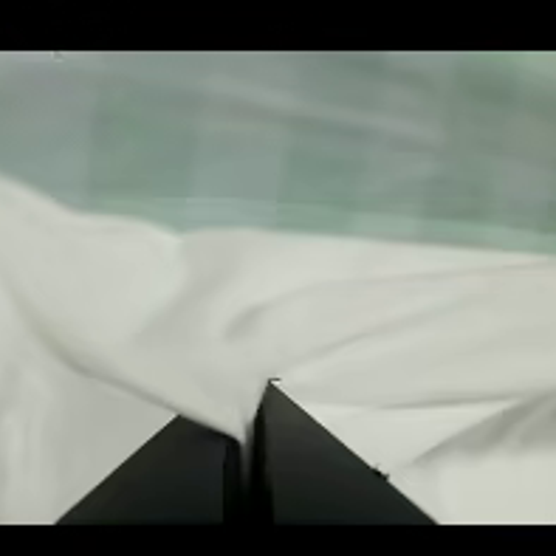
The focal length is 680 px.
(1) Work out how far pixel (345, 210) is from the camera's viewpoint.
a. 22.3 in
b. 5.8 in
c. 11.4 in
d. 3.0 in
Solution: c
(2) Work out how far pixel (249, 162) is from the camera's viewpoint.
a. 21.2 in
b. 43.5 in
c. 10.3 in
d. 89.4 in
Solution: c
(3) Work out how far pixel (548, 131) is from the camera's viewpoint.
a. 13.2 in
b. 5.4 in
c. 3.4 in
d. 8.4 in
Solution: a
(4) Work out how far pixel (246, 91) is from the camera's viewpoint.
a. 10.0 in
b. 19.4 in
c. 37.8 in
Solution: a
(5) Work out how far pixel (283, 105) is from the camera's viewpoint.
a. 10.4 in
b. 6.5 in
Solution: a
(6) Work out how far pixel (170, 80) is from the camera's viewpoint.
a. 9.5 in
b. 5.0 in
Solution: a
